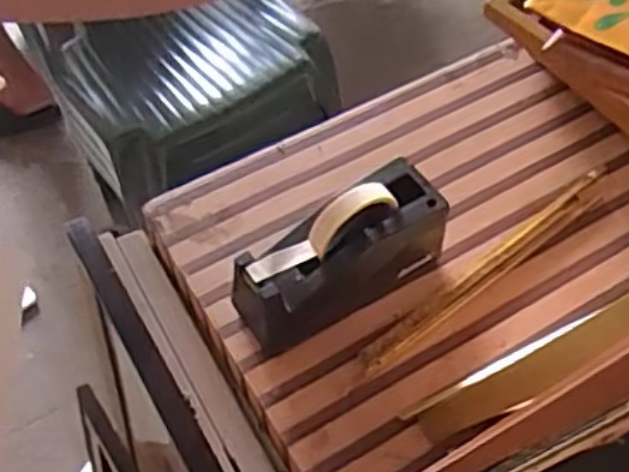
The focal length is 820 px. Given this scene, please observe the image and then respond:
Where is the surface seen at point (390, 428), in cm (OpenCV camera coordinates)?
(6.8, 17.1, 72.0)

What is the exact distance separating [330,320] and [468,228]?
17.9 cm

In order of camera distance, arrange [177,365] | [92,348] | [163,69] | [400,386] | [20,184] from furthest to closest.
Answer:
[20,184], [92,348], [163,69], [177,365], [400,386]

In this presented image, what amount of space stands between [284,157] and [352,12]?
4.391ft

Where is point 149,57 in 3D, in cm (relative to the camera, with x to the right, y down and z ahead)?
(-26.6, -28.9, 133.7)

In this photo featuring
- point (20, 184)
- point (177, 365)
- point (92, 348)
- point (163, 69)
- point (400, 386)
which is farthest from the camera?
point (20, 184)

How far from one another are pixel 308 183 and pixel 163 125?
1.616ft

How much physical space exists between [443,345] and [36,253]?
52.06 inches

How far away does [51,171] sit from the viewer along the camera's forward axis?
75.37 inches

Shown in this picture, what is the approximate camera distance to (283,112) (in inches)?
53.39

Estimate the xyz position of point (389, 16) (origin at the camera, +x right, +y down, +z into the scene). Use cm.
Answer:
(19.5, -56.7, 211.6)

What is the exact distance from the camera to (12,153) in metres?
1.93

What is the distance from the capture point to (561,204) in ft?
2.81

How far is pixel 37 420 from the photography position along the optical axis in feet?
5.06

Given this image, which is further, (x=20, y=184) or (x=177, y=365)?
(x=20, y=184)

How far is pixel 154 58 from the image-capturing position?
1326 millimetres

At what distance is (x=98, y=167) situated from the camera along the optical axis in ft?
4.68

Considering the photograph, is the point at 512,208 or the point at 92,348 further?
the point at 92,348

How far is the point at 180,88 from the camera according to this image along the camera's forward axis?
1.33 metres

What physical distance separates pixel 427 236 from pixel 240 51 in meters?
0.70

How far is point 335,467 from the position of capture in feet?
2.30

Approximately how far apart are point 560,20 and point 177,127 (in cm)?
63.6

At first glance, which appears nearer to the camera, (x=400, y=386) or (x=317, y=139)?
(x=400, y=386)
